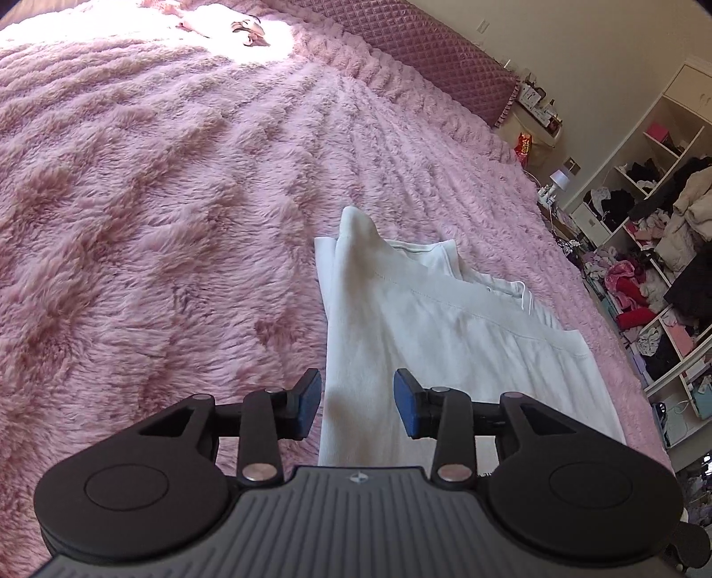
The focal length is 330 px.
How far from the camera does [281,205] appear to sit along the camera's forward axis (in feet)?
0.90

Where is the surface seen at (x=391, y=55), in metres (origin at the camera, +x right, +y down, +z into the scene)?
(0.180, -1.253, 1.389)

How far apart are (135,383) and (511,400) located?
161mm

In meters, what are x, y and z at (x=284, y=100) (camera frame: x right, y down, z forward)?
(-0.133, -0.360, 0.523)

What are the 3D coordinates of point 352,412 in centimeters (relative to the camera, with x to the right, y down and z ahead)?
(-0.3, 6.4, 17.8)

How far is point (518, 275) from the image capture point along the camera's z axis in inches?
19.80

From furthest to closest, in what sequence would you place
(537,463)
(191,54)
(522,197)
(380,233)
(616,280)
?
(616,280) → (522,197) → (191,54) → (380,233) → (537,463)

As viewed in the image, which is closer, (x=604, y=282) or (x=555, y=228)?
(x=555, y=228)

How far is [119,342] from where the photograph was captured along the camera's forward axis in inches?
5.44

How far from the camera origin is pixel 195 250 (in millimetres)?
200

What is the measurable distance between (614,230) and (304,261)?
2.75 meters

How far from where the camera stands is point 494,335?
339mm

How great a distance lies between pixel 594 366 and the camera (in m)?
0.44

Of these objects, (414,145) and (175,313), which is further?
(414,145)

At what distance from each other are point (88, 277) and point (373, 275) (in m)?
0.22

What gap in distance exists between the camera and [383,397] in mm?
195

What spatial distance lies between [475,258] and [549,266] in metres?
0.42

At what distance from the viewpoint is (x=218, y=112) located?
0.36 metres

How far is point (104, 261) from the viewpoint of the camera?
15.9 centimetres

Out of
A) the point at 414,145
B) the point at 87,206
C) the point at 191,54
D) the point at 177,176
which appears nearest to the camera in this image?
the point at 87,206

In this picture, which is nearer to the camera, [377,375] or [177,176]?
[377,375]

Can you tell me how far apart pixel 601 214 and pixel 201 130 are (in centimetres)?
288.2

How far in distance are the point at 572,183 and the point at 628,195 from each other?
555mm
